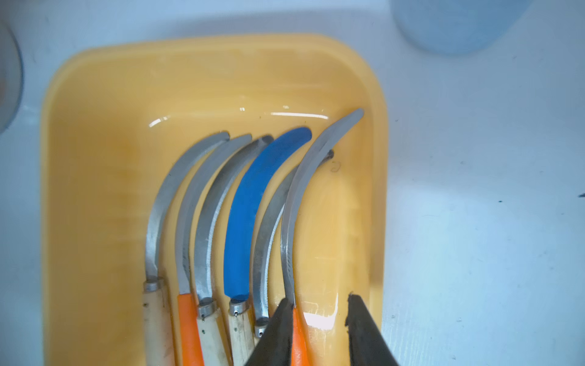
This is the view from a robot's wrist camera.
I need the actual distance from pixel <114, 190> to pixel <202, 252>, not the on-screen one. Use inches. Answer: 3.9 inches.
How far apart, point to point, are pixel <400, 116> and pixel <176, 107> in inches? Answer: 7.9 inches.
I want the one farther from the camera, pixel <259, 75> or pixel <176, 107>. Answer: Pixel <176, 107>.
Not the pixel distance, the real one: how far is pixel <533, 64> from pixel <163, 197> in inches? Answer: 12.8 inches.
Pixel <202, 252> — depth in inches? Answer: 7.3 inches.
